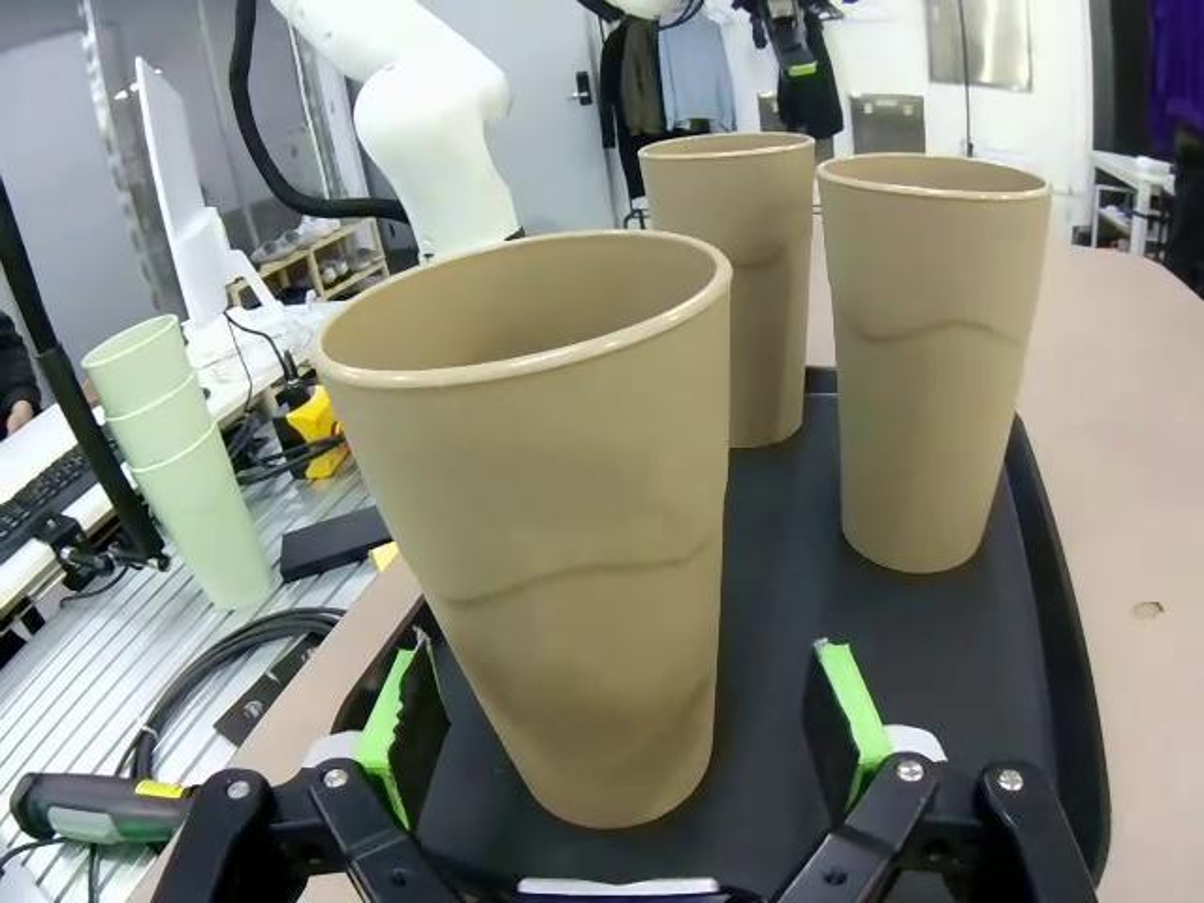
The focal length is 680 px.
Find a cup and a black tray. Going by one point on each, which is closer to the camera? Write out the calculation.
Cup: at (529, 390), depth ≈ 9.9 cm
Black tray: at (971, 653), depth ≈ 22.1 cm
Compare the depths: 9.9 < 22.1
Closer: cup
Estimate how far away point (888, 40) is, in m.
2.88
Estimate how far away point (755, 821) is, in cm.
18.4
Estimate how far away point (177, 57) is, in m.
2.19
